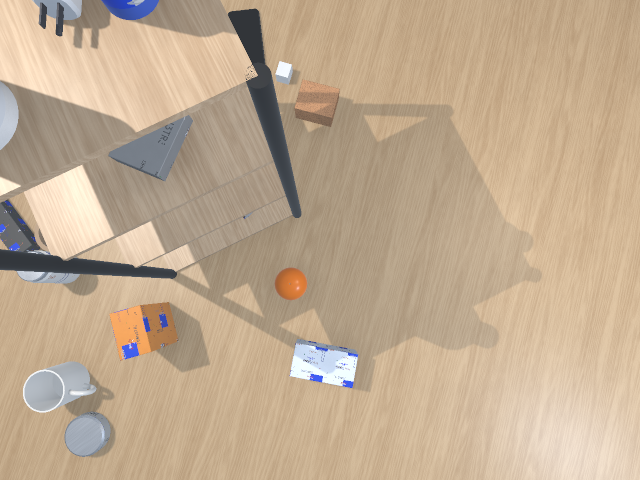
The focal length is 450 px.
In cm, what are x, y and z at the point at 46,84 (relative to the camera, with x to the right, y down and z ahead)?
(-21.6, -12.3, 35.8)

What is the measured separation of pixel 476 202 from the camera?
41.13 inches

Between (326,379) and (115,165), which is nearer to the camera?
(115,165)

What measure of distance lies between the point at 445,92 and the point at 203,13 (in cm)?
82.5

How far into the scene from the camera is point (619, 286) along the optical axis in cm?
102.7

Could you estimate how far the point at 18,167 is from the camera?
35.1cm

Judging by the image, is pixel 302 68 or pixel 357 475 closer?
pixel 357 475

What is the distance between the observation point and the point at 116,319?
847mm

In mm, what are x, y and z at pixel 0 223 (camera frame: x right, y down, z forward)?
(-701, -36, 994)

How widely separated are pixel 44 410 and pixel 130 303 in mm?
259

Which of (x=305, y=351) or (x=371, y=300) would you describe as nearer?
(x=305, y=351)

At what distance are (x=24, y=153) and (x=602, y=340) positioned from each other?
1.13 meters

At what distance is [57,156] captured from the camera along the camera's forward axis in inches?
13.85

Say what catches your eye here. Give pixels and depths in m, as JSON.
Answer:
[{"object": "mug", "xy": [50, 386], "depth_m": 0.985}, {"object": "can", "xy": [87, 434], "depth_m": 0.954}]

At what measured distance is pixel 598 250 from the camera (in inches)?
40.74

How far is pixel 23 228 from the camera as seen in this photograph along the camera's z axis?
1007 mm

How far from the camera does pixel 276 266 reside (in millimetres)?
1027

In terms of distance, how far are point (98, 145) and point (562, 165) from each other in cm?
102.3
